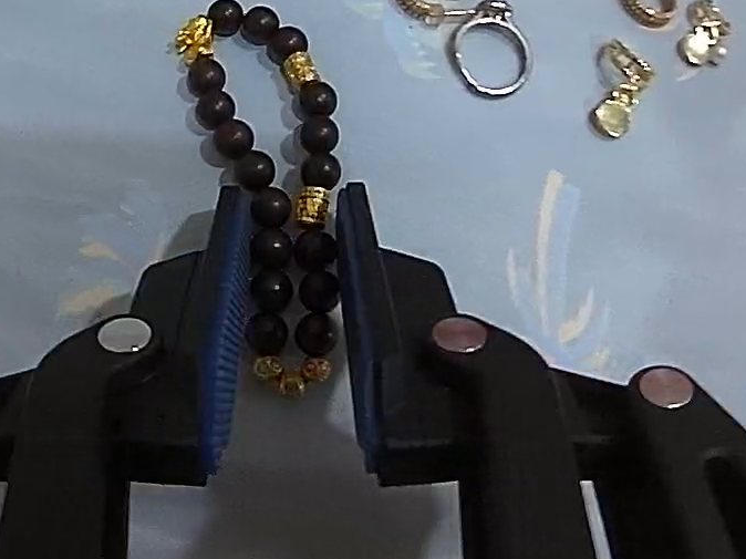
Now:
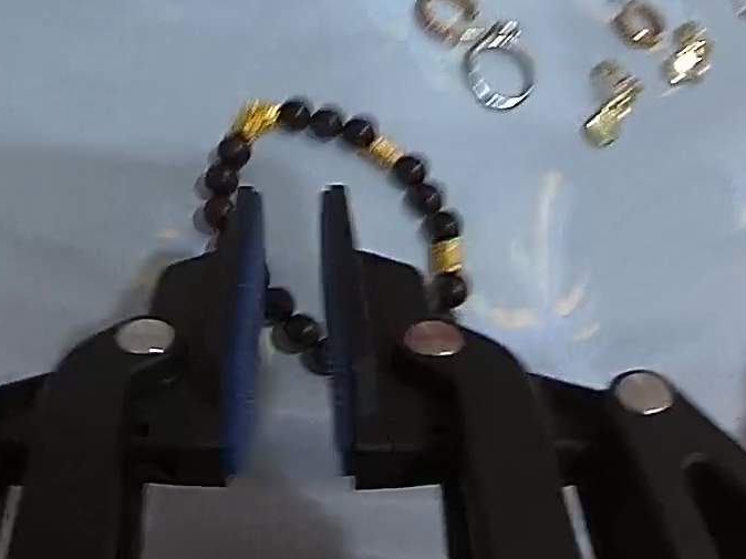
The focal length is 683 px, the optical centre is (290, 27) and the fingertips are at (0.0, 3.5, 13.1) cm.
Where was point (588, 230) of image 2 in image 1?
[596, 237]
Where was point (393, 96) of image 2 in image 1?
[366, 85]
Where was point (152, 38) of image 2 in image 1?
[91, 22]
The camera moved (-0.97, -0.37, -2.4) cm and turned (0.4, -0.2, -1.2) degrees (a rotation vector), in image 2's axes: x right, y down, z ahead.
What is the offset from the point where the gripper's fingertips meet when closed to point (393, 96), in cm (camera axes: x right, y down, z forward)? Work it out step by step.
Same point in image 1: (366, 85)
Lens distortion: small
With the camera's turn undone = (366, 85) rotated by (-0.4, 0.2, 1.2) degrees = (367, 91)
Parallax in x = 367 - 393 = -26 px
Pixels from centre = 367 - 290 = 77 px
Depth = (focal length · move right - pixels from centre · move ahead) / parallax = (683 · (-0.97) - 77 · (-2.4)) / (-26) = (-662.51 - (-184.8)) / (-26) = -477.71 / (-26) = 18.4 cm
Right of the camera = (x - centre x) · depth / focal length = (393 - 290) · 18.4 / 683 = 2.8 cm
Down from the camera = (y - centre y) · depth / focal length = (96 - 27) · 18.4 / 683 = 1.9 cm
Offset = (right, down, depth) - fingertips = (2.8, 1.9, 18.4) - (0.0, 3.5, 13.1) = (2.8, -1.6, 5.3) cm
Between the fingers? no
